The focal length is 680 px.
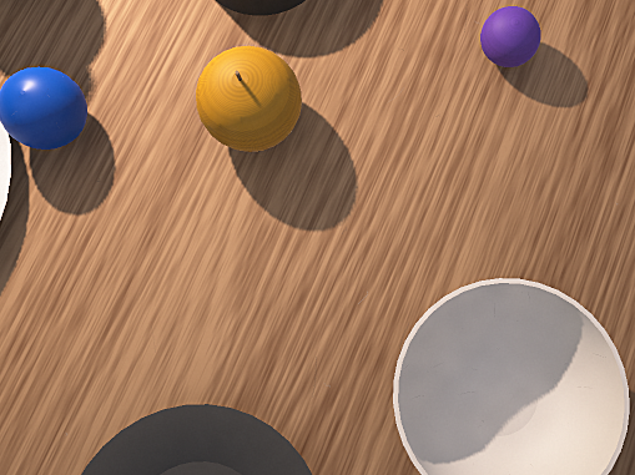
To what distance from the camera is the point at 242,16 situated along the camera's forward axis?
52.0 centimetres

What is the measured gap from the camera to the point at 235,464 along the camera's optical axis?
45.1 centimetres

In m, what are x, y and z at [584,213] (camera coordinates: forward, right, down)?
(0.468, 0.190, -0.017)

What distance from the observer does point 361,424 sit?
1.490 ft

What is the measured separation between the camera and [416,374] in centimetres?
43.4

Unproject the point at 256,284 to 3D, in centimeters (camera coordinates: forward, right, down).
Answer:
(47.9, -4.2, 3.3)

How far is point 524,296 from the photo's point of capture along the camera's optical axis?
0.425m

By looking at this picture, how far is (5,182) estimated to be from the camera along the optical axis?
48.7 cm

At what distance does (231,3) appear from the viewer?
20.06 inches

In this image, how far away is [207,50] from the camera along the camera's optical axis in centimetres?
51.7
